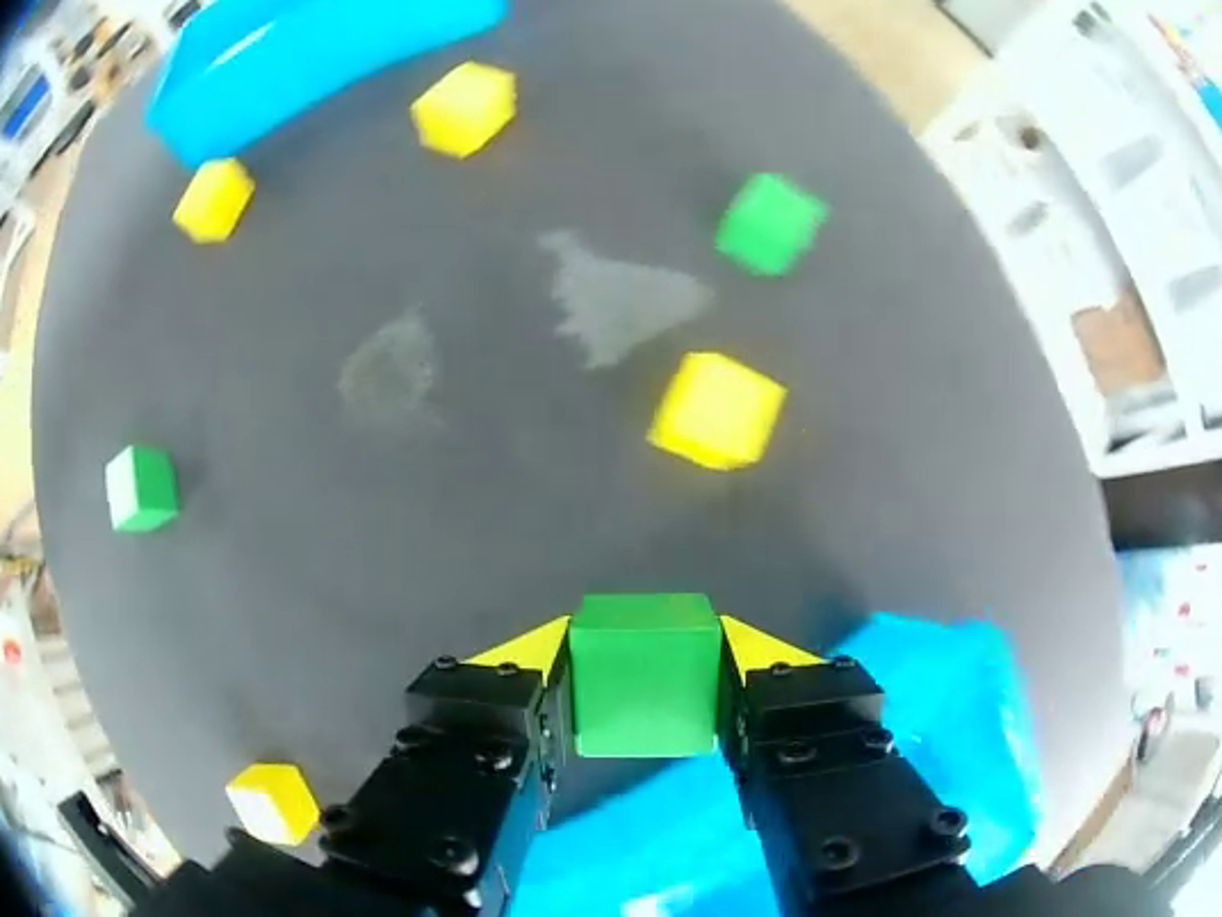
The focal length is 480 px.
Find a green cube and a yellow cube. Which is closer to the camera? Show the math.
Green cube: pixel (644, 648), depth ≈ 9.4 cm
Yellow cube: pixel (717, 418), depth ≈ 16.0 cm
Depths: 9.4 < 16.0
Closer to the camera: green cube
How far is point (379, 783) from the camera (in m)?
0.05
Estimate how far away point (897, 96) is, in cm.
122.9
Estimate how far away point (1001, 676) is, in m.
0.12
